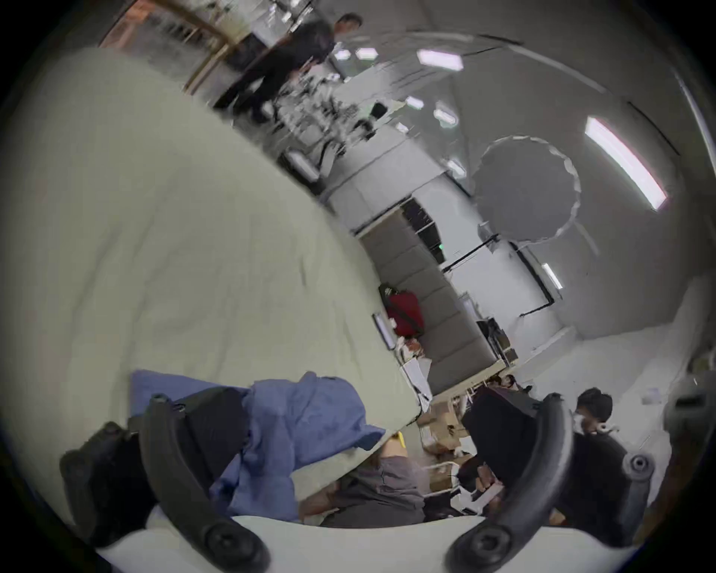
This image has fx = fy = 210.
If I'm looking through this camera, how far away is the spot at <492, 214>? About 1299 mm from the camera.
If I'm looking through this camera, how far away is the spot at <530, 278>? About 5231 mm from the camera.
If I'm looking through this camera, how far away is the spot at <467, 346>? About 930 mm from the camera.
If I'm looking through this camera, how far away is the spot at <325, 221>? About 1054 mm from the camera.
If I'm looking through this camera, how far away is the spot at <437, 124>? About 6344 mm from the camera.
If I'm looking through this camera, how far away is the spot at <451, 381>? About 917 mm from the camera.
